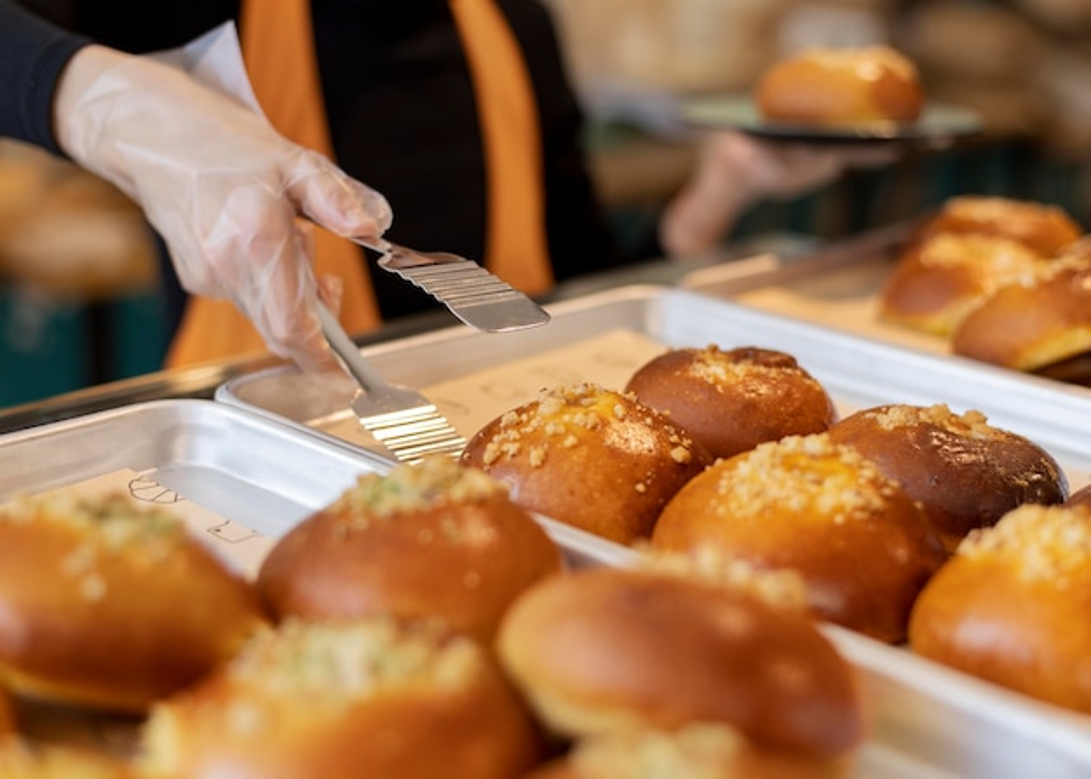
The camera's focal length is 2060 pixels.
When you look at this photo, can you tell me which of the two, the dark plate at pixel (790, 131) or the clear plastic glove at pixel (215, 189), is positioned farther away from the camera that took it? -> The dark plate
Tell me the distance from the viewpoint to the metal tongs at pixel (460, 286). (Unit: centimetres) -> 86.4 centimetres
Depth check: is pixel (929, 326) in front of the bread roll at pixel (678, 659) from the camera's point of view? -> No
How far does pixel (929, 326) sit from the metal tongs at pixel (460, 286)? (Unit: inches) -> 15.0 inches
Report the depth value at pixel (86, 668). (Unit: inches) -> 24.6 inches
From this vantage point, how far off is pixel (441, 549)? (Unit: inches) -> 25.9 inches
